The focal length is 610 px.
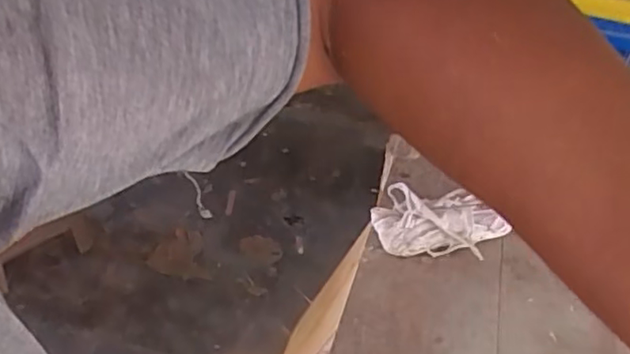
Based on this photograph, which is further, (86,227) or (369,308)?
(86,227)

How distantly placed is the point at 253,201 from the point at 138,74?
204.1 centimetres

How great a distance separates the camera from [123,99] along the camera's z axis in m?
0.207

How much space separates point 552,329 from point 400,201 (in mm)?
273

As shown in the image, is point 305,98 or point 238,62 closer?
point 238,62

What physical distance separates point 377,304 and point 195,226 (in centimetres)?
135.9

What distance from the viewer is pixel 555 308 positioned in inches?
32.84

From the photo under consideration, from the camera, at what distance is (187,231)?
80.73 inches

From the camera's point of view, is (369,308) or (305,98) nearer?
(369,308)

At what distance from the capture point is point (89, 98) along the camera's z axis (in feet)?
0.664

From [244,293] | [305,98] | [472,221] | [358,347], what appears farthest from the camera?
[305,98]

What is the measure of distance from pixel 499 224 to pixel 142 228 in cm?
145.1

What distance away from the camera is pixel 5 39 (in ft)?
0.593

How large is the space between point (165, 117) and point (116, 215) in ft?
6.498

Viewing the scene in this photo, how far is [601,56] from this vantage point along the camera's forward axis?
19.8 cm

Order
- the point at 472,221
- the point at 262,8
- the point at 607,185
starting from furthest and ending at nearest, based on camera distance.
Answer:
the point at 472,221 > the point at 262,8 > the point at 607,185

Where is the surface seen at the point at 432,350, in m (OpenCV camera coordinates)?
(0.145, 0.215, 0.750)

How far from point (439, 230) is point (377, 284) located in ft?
0.433

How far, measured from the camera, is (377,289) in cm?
82.3

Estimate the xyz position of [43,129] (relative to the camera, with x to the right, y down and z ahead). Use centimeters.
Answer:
(-9.1, -1.6, 20.3)

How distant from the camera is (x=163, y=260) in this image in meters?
1.984

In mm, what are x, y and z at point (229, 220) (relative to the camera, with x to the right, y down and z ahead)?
(-303, 154, 2158)

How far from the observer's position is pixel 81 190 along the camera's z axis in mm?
254
